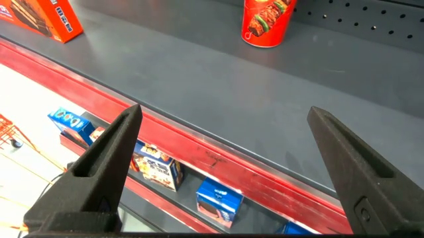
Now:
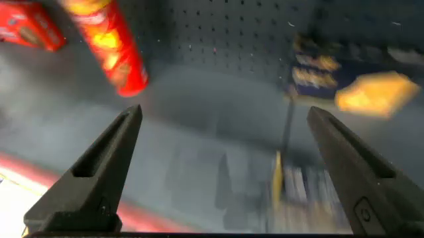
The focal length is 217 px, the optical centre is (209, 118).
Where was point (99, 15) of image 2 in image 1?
out of view
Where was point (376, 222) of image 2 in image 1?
on the gripper
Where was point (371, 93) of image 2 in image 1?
out of view
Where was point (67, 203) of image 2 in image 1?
on the gripper
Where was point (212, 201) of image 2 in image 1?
hidden
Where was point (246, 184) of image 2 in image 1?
[415, 158]
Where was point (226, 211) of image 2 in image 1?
hidden
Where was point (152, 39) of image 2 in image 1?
out of view
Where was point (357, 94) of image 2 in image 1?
out of view
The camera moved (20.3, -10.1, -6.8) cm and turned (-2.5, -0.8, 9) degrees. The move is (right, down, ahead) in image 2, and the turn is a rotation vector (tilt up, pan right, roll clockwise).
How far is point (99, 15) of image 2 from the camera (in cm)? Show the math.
In image 1: out of view, so can't triangulate
Depth by eye ≈ 30.2 cm
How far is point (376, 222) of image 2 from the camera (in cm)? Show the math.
In image 1: it moves with the camera, so can't triangulate
Depth by eye ≈ 7.1 cm
